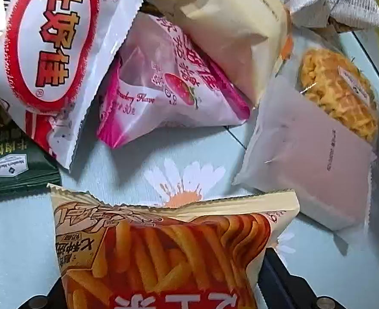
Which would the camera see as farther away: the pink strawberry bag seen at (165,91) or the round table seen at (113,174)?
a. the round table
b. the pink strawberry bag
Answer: a. the round table
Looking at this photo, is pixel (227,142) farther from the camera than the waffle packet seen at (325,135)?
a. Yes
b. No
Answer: a. Yes
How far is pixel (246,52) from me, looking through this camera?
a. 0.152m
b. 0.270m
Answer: a. 0.152m
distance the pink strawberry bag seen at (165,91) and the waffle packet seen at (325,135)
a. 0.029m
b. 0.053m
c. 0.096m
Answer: c. 0.096m
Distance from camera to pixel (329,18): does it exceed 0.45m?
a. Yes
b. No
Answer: b. No
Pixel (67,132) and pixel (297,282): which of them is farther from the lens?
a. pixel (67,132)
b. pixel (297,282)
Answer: a. pixel (67,132)
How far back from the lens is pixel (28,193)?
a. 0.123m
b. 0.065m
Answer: a. 0.123m
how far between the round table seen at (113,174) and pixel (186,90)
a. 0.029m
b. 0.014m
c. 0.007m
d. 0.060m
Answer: d. 0.060m
